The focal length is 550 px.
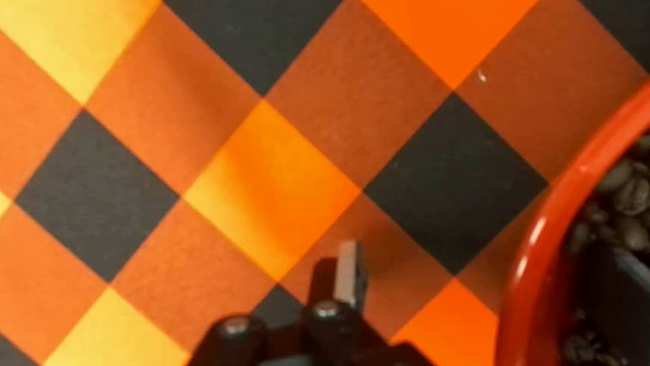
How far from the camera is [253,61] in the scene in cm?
16.6

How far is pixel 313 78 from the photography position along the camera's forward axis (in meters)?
0.164

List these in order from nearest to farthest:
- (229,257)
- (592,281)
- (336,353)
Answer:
(336,353) → (592,281) → (229,257)

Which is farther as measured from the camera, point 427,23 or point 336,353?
point 427,23

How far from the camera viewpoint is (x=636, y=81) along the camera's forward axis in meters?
0.151

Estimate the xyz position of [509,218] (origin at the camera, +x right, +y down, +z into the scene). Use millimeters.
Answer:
(56, 11, 163)

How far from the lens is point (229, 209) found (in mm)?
176

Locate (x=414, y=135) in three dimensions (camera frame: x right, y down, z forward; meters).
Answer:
(0.027, -0.014, 0.163)

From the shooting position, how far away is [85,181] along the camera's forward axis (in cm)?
18.1

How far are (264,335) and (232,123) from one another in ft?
0.252

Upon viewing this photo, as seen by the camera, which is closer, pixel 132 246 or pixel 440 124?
pixel 440 124

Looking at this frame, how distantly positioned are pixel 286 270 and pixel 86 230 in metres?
0.066

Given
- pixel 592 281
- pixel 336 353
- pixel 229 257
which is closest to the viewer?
pixel 336 353

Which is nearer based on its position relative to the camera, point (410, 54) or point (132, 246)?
point (410, 54)

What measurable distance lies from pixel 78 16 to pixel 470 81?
0.116m

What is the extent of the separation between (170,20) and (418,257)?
102mm

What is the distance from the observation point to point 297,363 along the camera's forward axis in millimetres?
112

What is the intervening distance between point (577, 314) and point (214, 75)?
5.22 inches

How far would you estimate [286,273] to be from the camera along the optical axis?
177mm

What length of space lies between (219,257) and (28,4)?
3.67 inches

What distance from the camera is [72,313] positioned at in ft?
0.625

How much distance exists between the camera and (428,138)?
0.533ft

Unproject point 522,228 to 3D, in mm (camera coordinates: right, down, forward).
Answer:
(61, 14, 164)
